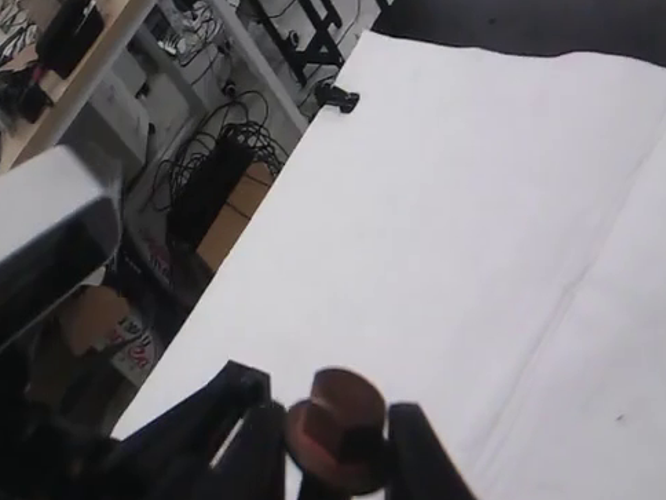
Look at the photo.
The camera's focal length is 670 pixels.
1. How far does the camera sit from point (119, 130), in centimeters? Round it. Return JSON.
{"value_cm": 225}
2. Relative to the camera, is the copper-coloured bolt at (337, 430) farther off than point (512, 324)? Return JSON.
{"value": false}
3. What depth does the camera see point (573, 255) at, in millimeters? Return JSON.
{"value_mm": 455}
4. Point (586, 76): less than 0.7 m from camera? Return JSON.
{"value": true}
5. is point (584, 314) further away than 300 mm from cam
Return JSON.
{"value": true}
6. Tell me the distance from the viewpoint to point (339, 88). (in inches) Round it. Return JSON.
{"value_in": 29}
